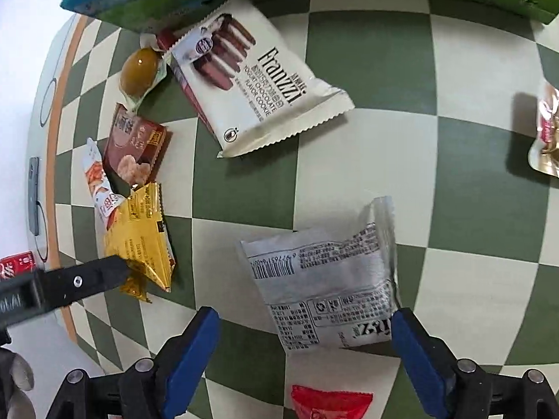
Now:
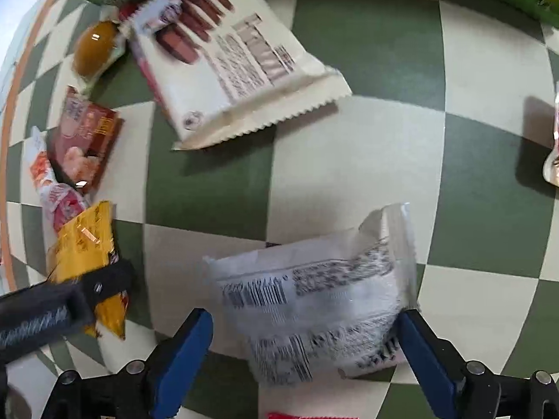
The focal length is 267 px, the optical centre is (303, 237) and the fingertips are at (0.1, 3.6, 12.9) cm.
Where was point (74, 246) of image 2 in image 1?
[127, 239]
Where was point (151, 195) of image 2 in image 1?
[198, 195]
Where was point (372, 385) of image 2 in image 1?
[384, 359]
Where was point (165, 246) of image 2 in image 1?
[210, 236]
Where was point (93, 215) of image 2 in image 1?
[145, 212]
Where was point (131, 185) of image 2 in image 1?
[181, 187]
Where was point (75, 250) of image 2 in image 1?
[127, 243]
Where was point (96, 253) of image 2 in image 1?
[149, 244]
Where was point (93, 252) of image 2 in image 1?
[147, 244]
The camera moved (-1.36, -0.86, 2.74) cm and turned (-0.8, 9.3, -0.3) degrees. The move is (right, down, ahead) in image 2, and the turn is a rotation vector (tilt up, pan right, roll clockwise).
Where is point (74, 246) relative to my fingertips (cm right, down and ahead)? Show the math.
Same point in image 1: (127, 239)
Lens distortion: too large to triangulate
Estimated depth: about 14.0 cm
Right of the camera: about -16.6 cm
Down from the camera: about 0.7 cm
From the fingertips = (right, down, depth) - fingertips = (-16.6, 0.7, 14.0) - (0.1, 3.6, 12.9) = (-16.7, -2.9, 1.1) cm
Between the fingers? no
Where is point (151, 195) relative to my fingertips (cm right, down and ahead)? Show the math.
Same point in image 1: (198, 195)
Lens distortion: too large to triangulate
Estimated depth: about 13.6 cm
Right of the camera: about -8.8 cm
Down from the camera: about -2.4 cm
From the fingertips = (right, down, depth) - fingertips = (-8.8, -2.4, 13.6) - (0.1, 3.6, 12.9) = (-8.9, -6.0, 0.7) cm
Between the fingers? no
